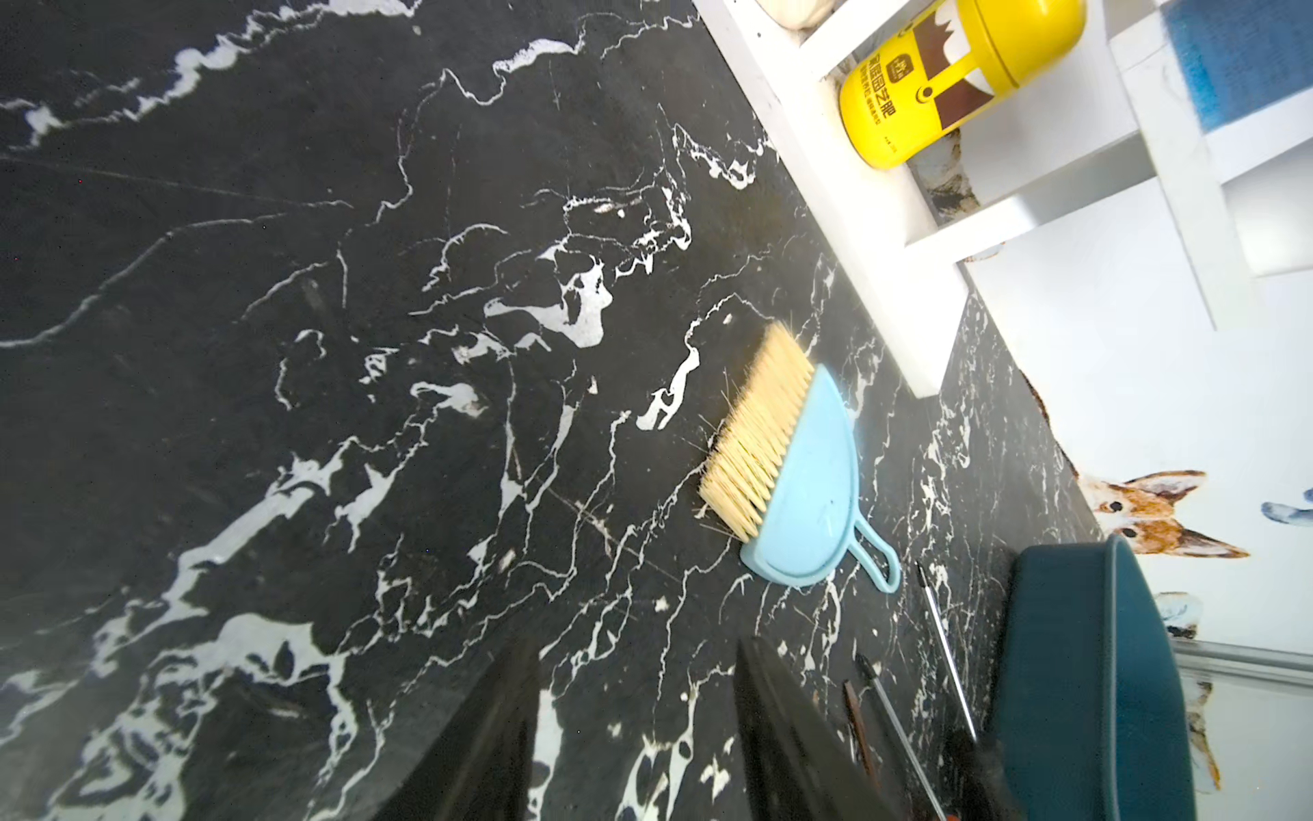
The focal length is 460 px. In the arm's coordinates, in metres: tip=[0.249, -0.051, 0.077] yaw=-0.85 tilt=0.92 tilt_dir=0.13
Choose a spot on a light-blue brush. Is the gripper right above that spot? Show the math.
Light-blue brush: pixel (781, 474)
Going straight down, the gripper lands at: (515, 613)
Offset right in the image ≈ 0.129 m
Offset up in the image ≈ 0.049 m
Image right, in the arm's axes = (cos(yaw), sin(yaw)) = (cos(-0.85), sin(-0.85)) = (0.660, -0.751)
Image up, in the arm's axes = (-sin(yaw), cos(yaw)) = (0.751, 0.660)
Move = offset right × image right + offset up × image up = 0.129 × (0.660, -0.751) + 0.049 × (0.751, 0.660) = (0.122, -0.065) m
New position = tip + move = (0.249, -0.051) + (0.122, -0.065) = (0.371, -0.116) m
Distance to move = √(0.122² + (-0.065)²) = 0.138 m
Lined up (within 0.02 m)? 0.138 ≥ 0.02, so no
